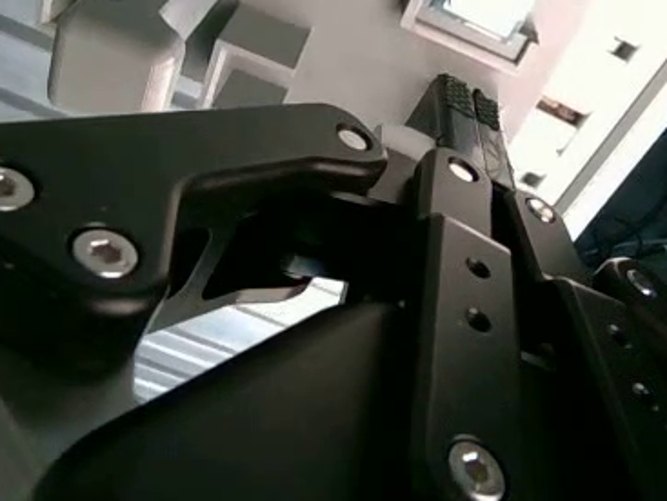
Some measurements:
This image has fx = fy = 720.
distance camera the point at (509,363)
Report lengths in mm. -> 84 millimeters
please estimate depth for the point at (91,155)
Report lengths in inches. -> 3.4 inches
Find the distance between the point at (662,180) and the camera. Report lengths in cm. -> 124.4 centimeters
